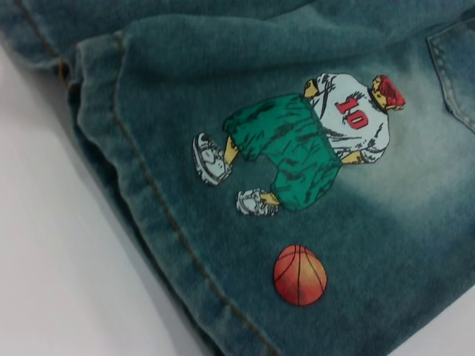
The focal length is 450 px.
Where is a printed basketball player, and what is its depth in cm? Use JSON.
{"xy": [329, 127], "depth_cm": 24.6}
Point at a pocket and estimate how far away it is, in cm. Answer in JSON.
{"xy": [453, 46], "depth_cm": 34.8}
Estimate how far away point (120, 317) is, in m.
0.165
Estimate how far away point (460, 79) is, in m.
0.333
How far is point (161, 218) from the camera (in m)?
0.182
